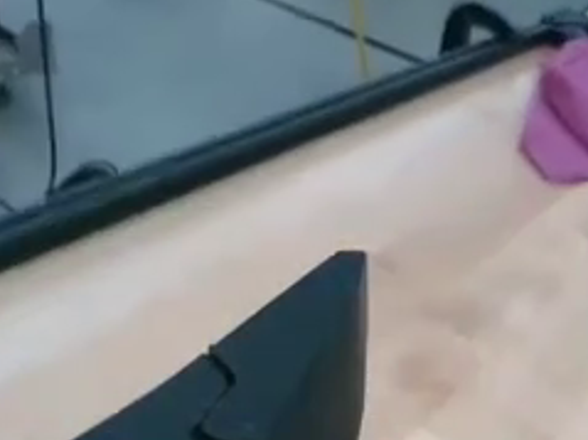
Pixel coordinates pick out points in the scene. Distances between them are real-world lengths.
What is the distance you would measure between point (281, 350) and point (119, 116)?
7.172 feet

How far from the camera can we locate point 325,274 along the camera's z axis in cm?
9.9

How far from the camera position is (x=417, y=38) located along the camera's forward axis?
2.892m

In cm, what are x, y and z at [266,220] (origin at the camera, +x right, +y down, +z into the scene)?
(-1.4, -0.1, 47.7)

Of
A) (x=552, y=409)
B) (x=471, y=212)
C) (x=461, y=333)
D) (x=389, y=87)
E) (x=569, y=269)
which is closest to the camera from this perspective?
(x=552, y=409)

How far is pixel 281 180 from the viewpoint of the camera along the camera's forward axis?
0.516 m

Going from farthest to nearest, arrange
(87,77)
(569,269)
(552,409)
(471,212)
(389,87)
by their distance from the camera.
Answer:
(87,77)
(389,87)
(471,212)
(569,269)
(552,409)

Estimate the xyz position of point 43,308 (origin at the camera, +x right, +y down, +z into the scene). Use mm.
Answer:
(-115, 40, 400)

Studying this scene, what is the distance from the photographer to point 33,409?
34.7 cm

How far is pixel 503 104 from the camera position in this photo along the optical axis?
65.1 cm

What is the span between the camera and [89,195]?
1.469 feet

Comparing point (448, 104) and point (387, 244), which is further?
point (448, 104)

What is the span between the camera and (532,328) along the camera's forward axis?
16.10 inches

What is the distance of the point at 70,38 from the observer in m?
2.609

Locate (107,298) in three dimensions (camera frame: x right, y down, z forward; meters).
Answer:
(-0.088, 0.037, 0.408)

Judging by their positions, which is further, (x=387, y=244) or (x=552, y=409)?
(x=387, y=244)

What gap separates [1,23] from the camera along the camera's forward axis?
2.434 meters

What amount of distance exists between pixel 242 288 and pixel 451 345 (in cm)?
11.0

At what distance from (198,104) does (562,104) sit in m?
1.754

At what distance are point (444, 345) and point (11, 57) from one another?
6.933 feet

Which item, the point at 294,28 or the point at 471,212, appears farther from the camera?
the point at 294,28

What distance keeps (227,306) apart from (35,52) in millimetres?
2081

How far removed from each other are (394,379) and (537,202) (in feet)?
0.677
